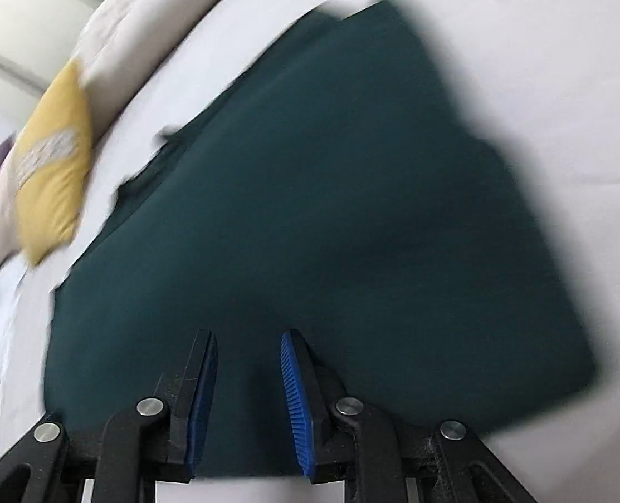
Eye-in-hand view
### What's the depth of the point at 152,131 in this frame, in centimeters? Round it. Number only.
43

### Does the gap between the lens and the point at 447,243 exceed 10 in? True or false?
false

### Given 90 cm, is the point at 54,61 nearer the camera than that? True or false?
false

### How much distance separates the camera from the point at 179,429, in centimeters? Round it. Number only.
7

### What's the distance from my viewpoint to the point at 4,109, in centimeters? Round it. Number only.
169

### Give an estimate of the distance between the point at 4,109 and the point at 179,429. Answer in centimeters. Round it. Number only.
303

